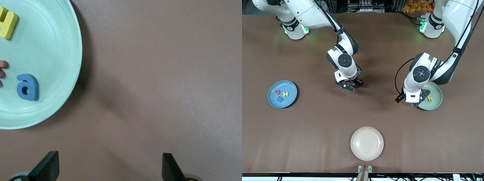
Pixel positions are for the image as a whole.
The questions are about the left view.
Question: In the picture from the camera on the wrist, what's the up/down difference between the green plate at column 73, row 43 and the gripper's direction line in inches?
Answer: Up by 4.7 inches

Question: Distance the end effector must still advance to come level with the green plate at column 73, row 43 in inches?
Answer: 2.3 inches

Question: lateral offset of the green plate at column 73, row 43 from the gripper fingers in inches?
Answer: Left by 1.9 inches

